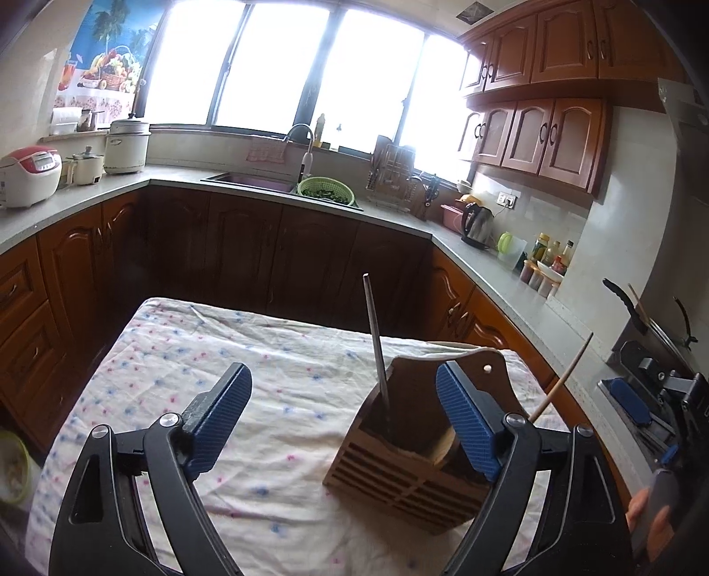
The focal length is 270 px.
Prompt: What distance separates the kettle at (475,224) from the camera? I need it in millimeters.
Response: 1305 millimeters

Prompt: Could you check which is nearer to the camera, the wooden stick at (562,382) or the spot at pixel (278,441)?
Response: the wooden stick at (562,382)

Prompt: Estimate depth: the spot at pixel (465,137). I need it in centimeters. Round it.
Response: 147 centimeters

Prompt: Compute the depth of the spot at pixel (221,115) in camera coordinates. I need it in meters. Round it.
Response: 1.52 meters

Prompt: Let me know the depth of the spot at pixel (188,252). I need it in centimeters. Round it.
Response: 121 centimeters

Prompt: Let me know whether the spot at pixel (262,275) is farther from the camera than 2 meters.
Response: no

